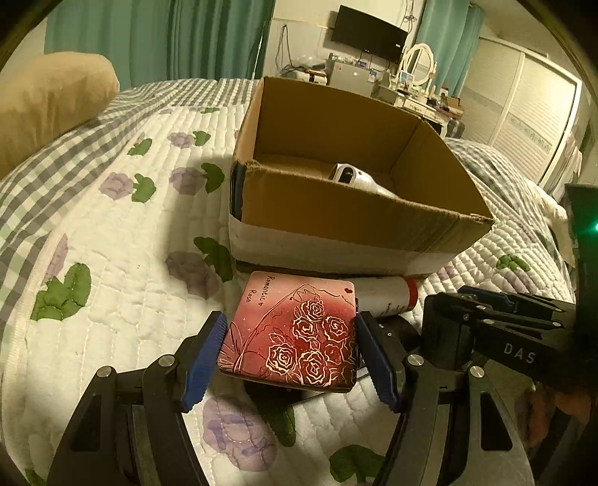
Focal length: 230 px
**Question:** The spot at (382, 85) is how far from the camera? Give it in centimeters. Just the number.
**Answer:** 167.1

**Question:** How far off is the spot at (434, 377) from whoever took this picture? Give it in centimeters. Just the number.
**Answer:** 6.1

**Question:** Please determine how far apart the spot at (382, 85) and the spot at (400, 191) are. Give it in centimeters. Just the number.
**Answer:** 222.8

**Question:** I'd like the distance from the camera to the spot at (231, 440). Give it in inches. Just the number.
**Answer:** 3.5

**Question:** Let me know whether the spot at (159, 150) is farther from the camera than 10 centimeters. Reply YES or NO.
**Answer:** YES

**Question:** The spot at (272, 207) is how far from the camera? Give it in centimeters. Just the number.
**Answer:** 12.6

